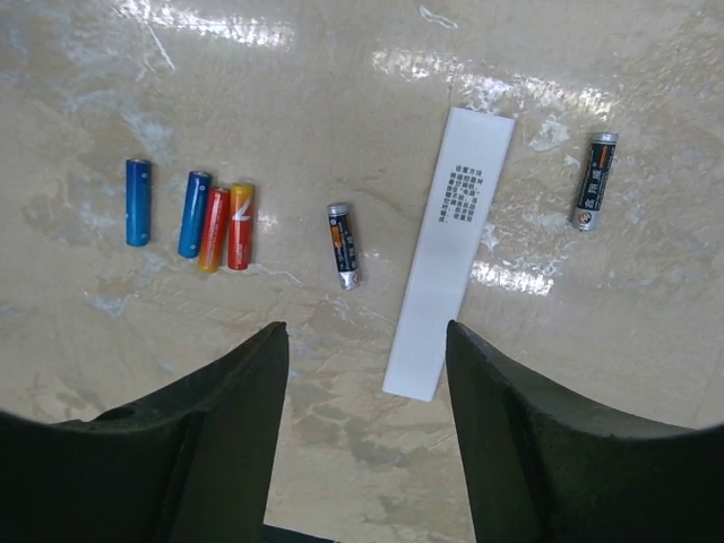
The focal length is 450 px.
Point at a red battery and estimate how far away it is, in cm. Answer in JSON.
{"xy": [220, 198], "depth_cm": 21.3}
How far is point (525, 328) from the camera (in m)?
0.229
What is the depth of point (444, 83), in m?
0.193
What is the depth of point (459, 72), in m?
0.191
